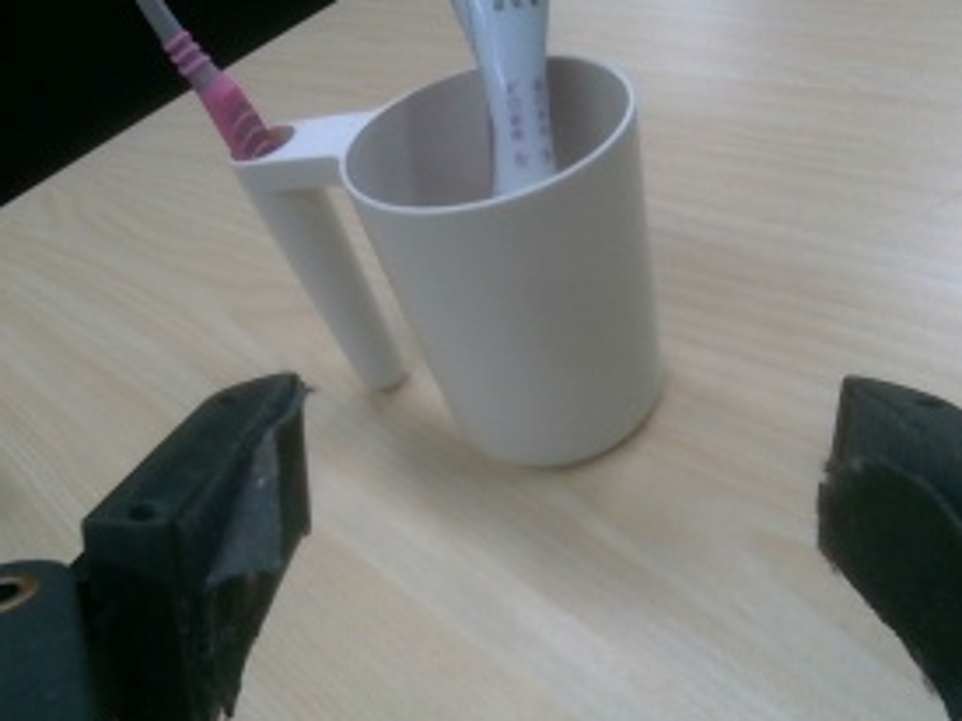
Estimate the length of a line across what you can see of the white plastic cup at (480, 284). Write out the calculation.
Actual span ≈ 11.4 cm
Endpoints: (422, 89), (535, 464)
Apparent span = sqrt((535 - 422)^2 + (464 - 89)^2) = 392 px
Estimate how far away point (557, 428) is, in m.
0.22
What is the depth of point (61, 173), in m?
0.51
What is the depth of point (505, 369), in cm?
20.3
